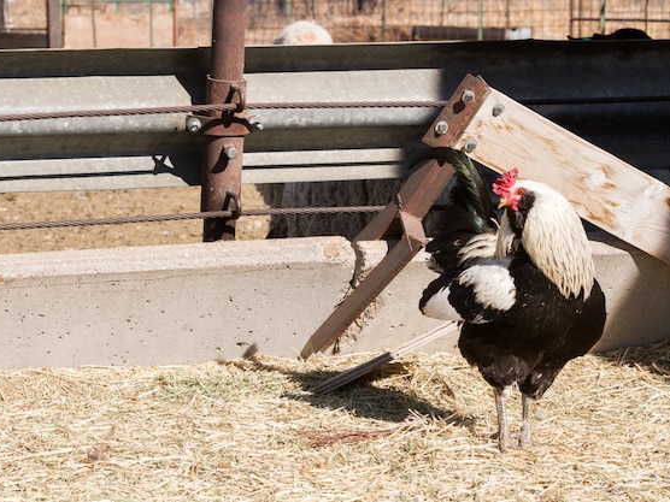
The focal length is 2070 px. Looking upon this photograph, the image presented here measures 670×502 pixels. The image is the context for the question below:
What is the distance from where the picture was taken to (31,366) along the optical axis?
8536 millimetres

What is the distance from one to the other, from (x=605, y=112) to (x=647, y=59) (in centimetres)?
35

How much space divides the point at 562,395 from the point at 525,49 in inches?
69.3

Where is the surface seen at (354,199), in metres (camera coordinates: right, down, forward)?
(0.11, -0.28, 11.40)

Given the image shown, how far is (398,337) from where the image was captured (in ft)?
30.7

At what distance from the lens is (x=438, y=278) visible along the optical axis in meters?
8.31

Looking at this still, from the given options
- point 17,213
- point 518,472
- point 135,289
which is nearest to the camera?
point 518,472

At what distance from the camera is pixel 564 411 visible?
8.41 meters

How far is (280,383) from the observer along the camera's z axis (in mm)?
8618

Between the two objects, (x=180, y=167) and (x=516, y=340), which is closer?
(x=516, y=340)

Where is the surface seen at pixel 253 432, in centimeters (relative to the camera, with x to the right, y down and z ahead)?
(-30, 67, 764)

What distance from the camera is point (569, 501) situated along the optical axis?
22.0 ft

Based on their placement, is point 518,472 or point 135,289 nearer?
point 518,472

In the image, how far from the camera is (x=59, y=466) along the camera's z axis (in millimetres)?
6921

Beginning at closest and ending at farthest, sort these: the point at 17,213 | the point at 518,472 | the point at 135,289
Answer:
the point at 518,472
the point at 135,289
the point at 17,213

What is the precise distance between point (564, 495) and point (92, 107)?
2881mm

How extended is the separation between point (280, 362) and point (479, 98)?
1.50m

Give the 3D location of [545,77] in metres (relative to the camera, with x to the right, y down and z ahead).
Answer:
(0.97, -0.80, 9.61)

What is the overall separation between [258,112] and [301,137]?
27cm

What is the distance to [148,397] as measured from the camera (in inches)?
323

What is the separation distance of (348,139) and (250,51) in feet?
2.06

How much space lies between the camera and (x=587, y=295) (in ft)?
24.8
